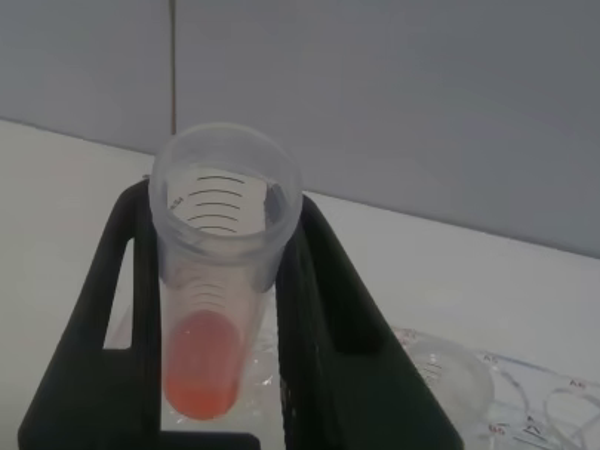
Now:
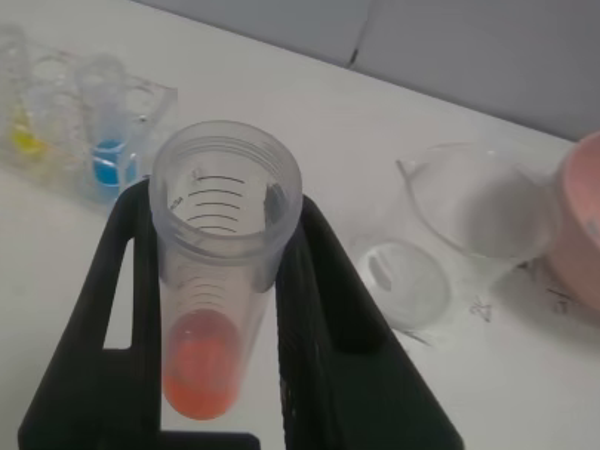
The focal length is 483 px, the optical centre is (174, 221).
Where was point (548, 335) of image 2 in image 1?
out of view
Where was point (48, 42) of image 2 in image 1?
hidden
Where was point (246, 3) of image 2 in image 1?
[523, 202]
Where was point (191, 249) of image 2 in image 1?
moved
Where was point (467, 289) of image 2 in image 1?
out of view
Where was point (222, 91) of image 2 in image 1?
[541, 325]
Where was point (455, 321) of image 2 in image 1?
out of view
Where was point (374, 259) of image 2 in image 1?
out of view
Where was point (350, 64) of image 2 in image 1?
out of view
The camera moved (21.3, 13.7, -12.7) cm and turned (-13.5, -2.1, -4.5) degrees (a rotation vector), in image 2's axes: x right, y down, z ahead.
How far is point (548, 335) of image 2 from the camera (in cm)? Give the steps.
Same point in image 1: out of view, so can't triangulate
Estimated depth ~ 32.6 cm
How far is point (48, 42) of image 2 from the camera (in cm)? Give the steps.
Same point in image 1: hidden, so can't triangulate
Estimated depth ~ 49.3 cm
